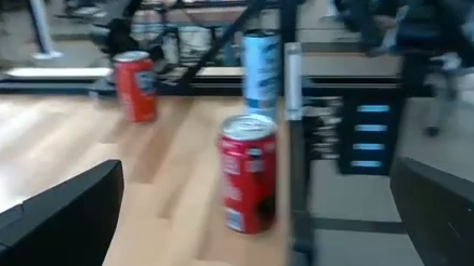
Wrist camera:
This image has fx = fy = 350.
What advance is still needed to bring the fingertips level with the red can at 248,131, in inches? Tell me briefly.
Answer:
Roughly 8.9 inches.
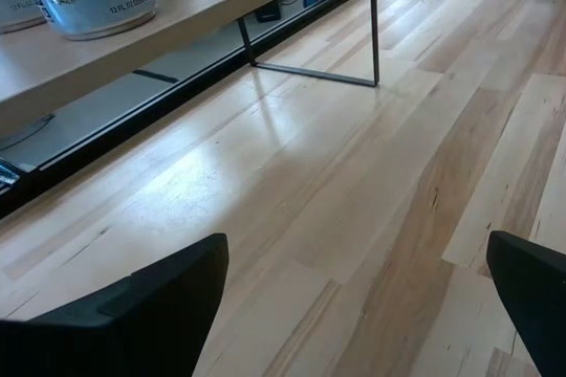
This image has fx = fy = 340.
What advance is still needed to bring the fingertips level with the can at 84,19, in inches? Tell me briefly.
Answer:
Roughly 3.7 inches.
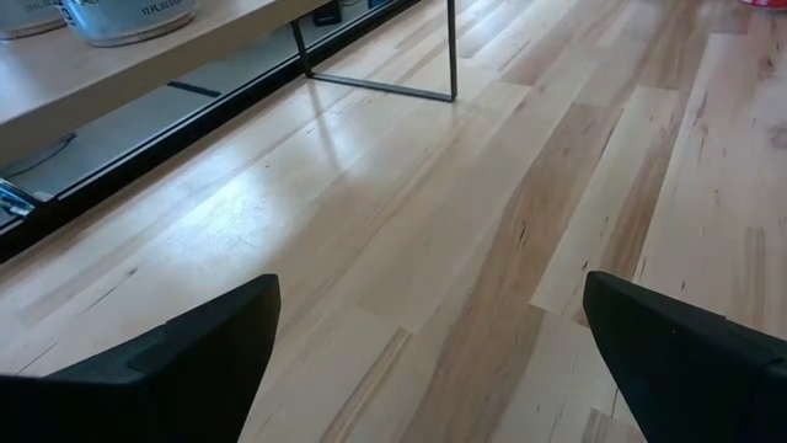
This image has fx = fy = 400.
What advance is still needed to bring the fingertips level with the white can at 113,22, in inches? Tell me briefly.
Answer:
Roughly 3.7 inches.
